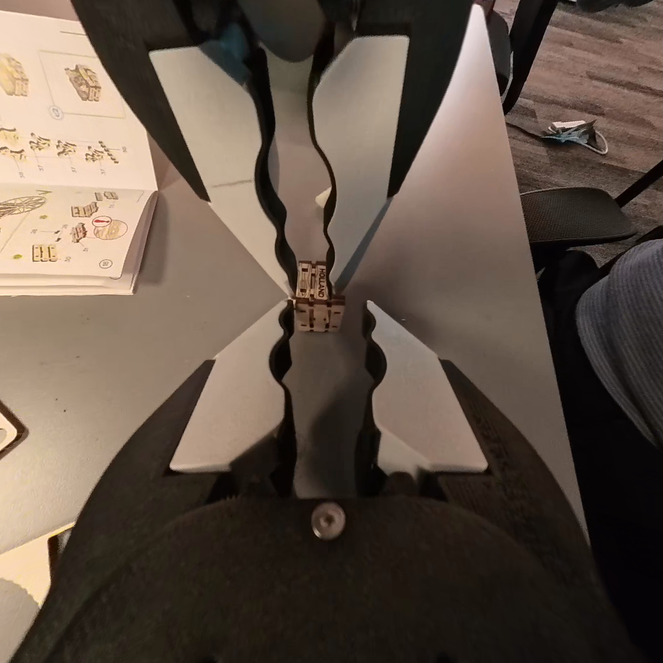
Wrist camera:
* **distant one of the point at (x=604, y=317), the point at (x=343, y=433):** The point at (x=604, y=317)
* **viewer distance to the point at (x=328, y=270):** 12.9 cm
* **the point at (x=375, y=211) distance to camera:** 10.4 cm
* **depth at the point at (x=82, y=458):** 13.2 cm
